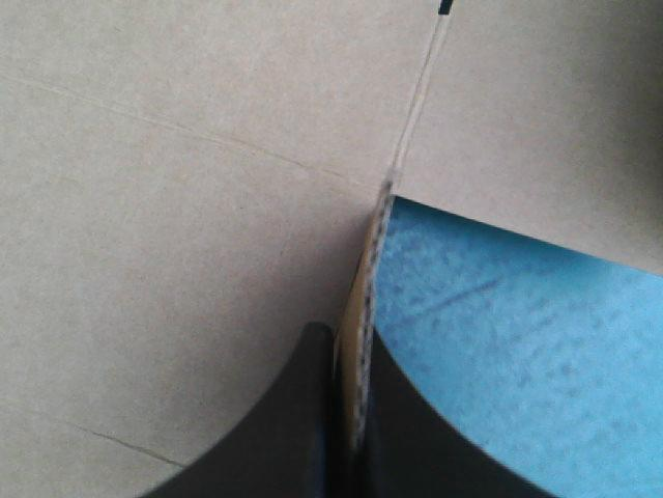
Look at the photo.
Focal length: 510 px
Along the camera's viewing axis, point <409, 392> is 3.4 in out.
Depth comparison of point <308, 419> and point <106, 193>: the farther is point <106, 193>.
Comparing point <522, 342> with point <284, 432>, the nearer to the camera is point <284, 432>.
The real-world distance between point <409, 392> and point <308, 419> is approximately 0.7 in.
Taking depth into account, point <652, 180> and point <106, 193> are 7.6 in apart.
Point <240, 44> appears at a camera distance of 7.4 in.
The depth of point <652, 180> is 7.3 in.
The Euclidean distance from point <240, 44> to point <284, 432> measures 5.9 in.
